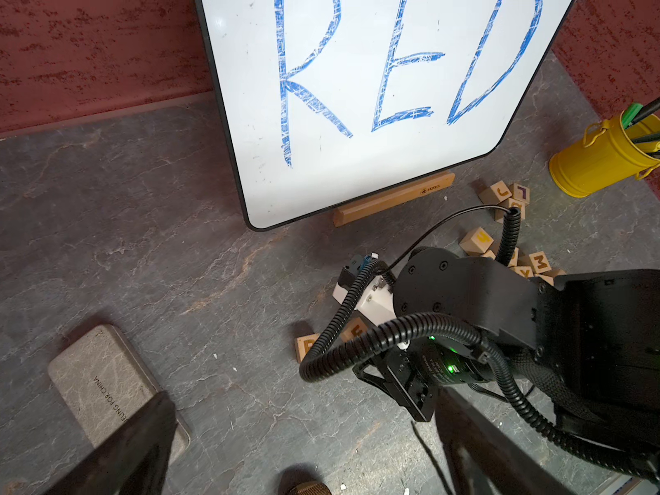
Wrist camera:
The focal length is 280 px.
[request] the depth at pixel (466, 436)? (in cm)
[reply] 8.1 cm
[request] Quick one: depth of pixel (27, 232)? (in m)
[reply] 0.322 m
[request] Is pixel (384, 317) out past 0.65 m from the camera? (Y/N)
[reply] N
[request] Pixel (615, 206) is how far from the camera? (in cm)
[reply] 58.1 cm
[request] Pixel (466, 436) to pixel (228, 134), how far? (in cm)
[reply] 25.6 cm
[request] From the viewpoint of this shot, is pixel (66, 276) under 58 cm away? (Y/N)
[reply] Y
